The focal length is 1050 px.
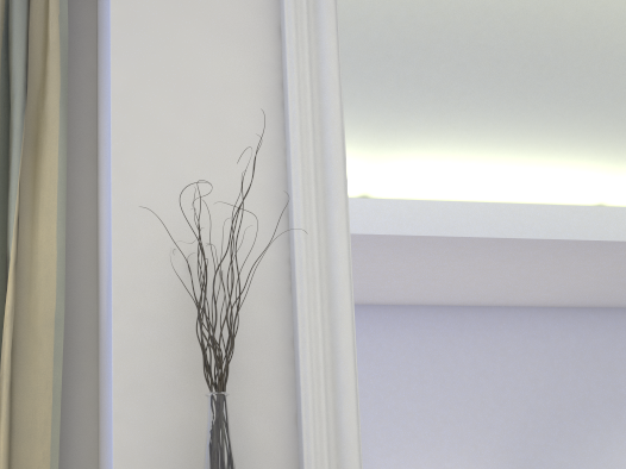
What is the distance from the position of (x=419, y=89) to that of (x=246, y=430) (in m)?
0.57

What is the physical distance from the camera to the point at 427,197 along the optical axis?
1.55 m

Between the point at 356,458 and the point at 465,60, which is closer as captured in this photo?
the point at 356,458

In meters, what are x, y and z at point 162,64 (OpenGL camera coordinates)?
(-0.21, 0.24, -1.52)

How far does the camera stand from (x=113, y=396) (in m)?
1.36

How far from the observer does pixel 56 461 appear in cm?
163

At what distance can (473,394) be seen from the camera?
4.84ft

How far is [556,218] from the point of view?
159cm

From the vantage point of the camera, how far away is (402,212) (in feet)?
5.02

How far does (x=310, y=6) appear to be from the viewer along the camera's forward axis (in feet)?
5.17

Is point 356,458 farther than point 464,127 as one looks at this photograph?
No

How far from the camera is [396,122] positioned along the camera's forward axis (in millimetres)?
1570

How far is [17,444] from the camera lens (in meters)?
1.61

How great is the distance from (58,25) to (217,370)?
80 cm

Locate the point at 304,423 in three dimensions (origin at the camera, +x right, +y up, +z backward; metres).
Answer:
(-0.01, -0.25, -1.38)

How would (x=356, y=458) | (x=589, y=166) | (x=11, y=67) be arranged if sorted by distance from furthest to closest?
(x=11, y=67), (x=589, y=166), (x=356, y=458)

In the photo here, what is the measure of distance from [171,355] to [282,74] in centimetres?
45

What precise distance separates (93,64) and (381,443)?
905 millimetres

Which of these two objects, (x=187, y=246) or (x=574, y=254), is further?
(x=574, y=254)

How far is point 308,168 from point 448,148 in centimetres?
22

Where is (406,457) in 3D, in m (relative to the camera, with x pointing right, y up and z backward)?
(0.13, -0.30, -1.42)

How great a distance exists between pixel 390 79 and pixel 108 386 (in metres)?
0.61

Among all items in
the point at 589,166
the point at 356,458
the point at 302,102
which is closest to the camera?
the point at 356,458
